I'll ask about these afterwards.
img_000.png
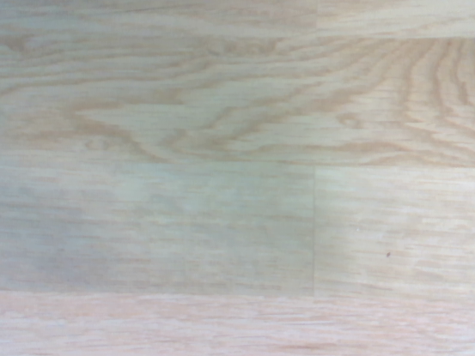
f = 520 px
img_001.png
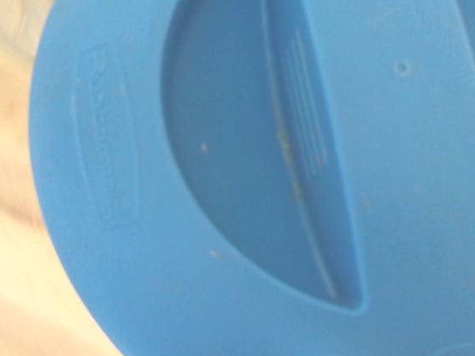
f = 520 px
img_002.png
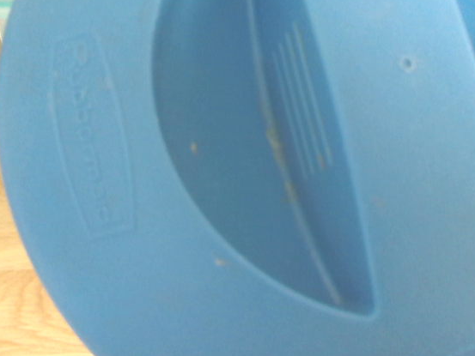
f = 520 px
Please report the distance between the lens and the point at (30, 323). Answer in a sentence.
That's 30.9 cm.
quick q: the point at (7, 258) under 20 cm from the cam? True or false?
False.
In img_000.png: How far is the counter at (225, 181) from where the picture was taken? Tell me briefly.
Somewhere near 20.5 cm.
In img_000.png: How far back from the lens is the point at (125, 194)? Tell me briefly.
Depth: 20.4 cm.
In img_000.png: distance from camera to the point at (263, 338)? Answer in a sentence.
That's 20.3 cm.
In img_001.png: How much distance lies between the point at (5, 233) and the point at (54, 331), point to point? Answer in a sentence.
My estimate is 8.4 cm.
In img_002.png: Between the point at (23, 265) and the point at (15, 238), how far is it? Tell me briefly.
About 1.7 cm apart.
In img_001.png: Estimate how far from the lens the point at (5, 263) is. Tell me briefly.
About 39.9 cm from the camera.
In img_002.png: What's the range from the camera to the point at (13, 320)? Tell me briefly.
Close to 30.8 cm.
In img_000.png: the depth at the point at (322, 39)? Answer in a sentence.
Its depth is about 20.7 cm.
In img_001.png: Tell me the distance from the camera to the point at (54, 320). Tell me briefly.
Looks like 40.4 cm.
